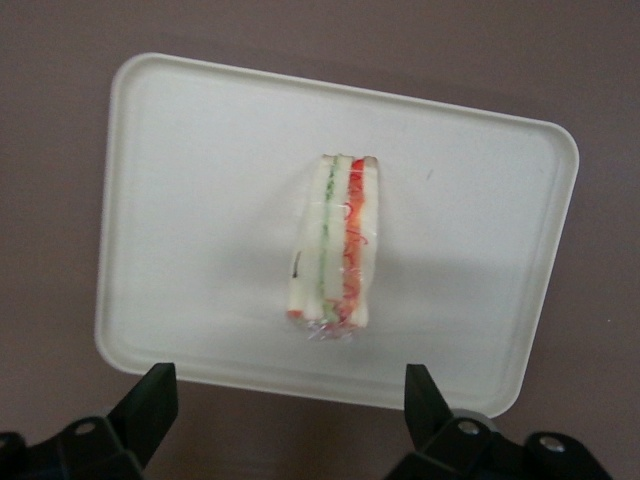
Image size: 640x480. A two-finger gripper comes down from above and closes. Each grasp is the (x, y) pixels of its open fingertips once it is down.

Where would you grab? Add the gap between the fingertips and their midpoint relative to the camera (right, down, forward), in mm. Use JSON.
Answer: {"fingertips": [[284, 243], [387, 260]], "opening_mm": 87, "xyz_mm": [11, 6, 324]}

